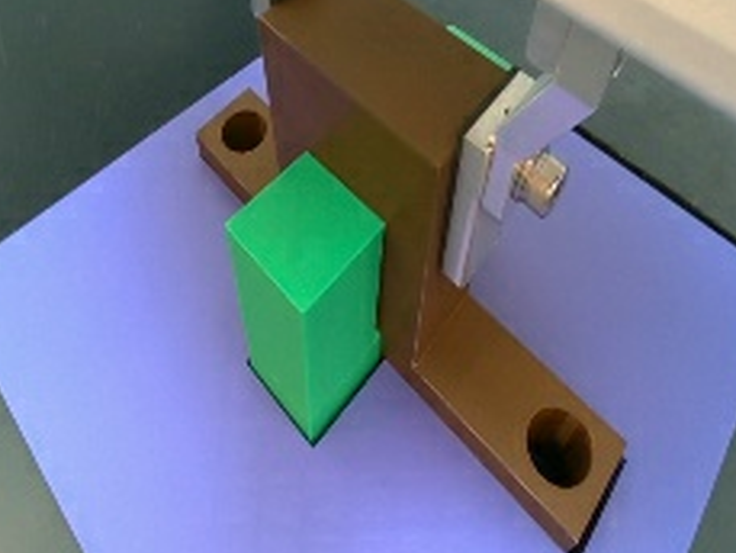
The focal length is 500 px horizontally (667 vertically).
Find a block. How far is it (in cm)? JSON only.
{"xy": [306, 255], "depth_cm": 12.8}
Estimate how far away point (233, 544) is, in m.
0.144
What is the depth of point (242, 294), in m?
0.145
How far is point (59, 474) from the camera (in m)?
0.151
